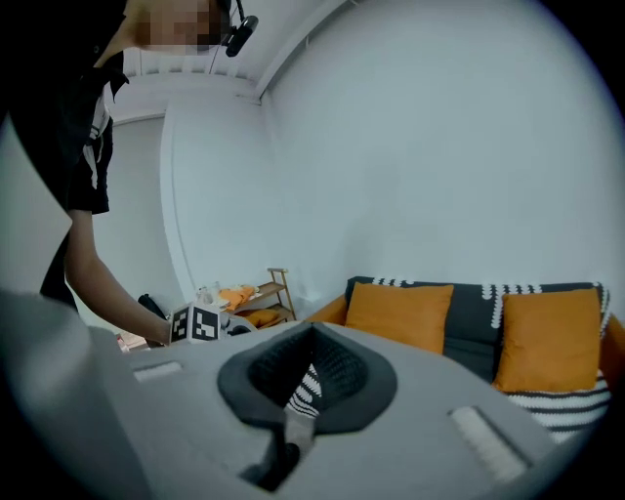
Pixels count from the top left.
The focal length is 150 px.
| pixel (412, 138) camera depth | 56 cm |
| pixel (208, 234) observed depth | 104 cm |
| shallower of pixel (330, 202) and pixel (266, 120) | pixel (330, 202) |
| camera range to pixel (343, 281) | 111 cm |
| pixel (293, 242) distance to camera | 143 cm |
